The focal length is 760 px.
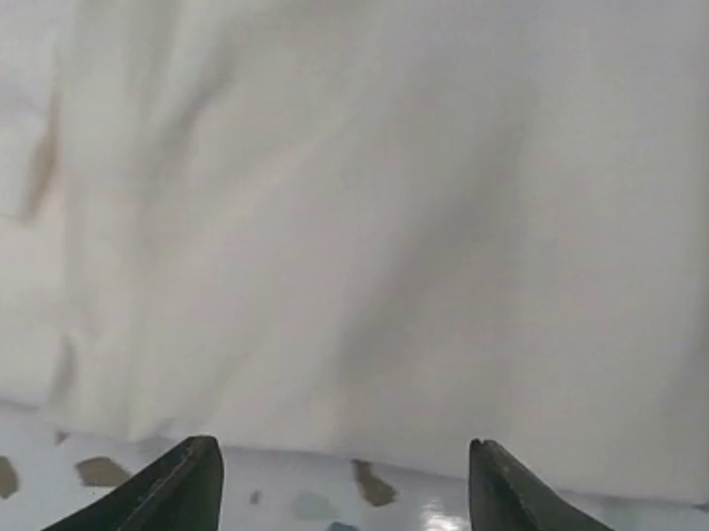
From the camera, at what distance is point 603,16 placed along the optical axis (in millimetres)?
229

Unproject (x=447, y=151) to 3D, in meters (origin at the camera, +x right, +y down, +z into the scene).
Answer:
(0.029, -0.035, 0.239)

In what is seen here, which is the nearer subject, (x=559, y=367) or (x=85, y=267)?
(x=559, y=367)

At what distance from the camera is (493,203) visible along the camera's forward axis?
0.769 feet

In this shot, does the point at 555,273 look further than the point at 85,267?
No

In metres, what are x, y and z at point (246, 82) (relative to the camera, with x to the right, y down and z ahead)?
(-0.033, -0.056, 0.238)

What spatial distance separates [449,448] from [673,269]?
8.7cm

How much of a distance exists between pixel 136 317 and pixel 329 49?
10.8cm

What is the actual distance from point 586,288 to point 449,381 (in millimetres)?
51

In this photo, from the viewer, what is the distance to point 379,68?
0.246 m

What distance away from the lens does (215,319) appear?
0.252 meters

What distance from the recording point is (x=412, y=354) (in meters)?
0.238

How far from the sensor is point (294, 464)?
0.809 feet

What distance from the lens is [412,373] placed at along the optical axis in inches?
9.37

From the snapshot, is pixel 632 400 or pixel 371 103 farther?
pixel 371 103

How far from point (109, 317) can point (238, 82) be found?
0.091 meters

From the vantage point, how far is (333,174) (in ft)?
0.808

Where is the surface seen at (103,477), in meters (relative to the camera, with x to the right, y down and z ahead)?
(-0.089, 0.076, 0.265)

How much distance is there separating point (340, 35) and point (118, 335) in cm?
12.4

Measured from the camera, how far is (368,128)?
9.67 inches

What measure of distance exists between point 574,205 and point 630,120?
3.0 centimetres
